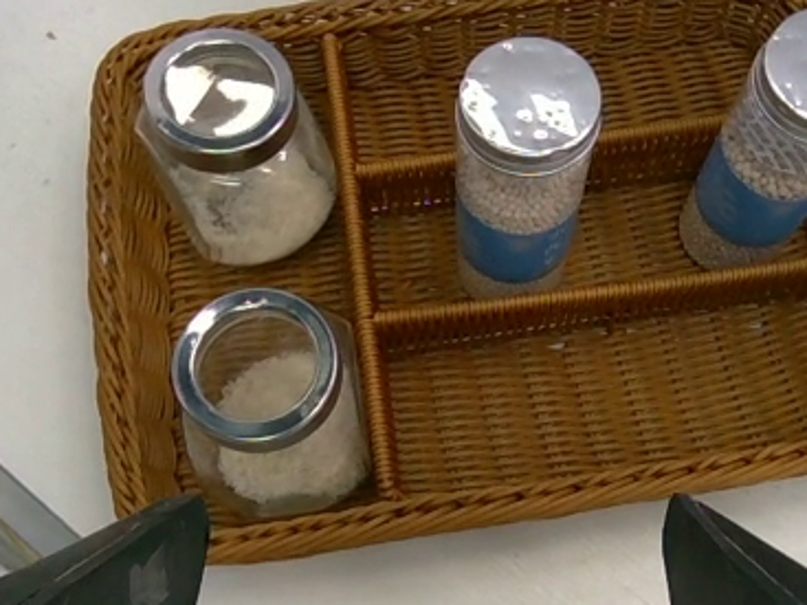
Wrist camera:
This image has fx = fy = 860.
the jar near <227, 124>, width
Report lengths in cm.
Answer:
about 7.7 cm
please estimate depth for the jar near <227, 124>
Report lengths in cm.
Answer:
about 38.6 cm
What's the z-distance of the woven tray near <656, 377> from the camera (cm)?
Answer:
about 46.6 cm
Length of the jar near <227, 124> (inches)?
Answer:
about 4.4 in
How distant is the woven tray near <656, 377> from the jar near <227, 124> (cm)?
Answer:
about 25.0 cm
